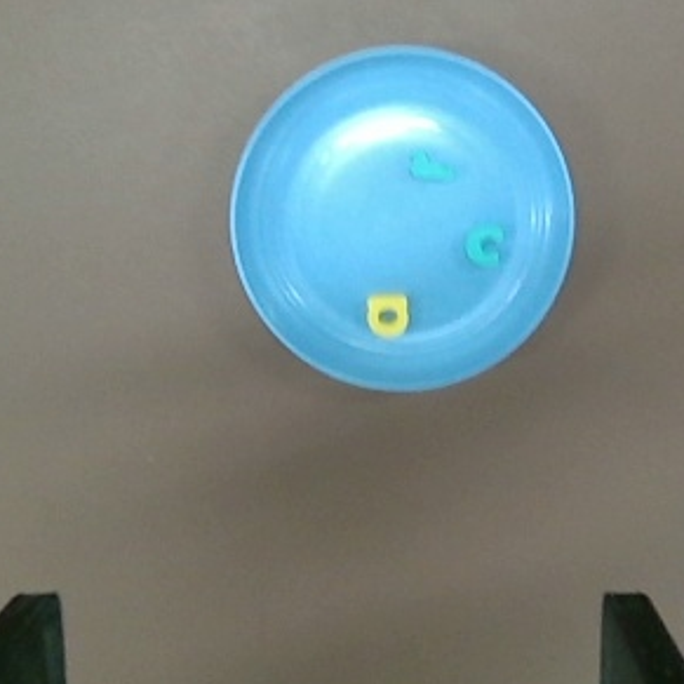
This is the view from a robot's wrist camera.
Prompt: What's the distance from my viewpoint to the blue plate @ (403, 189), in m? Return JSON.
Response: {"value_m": 0.540}

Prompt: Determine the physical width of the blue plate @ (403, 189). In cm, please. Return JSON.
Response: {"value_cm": 19.8}

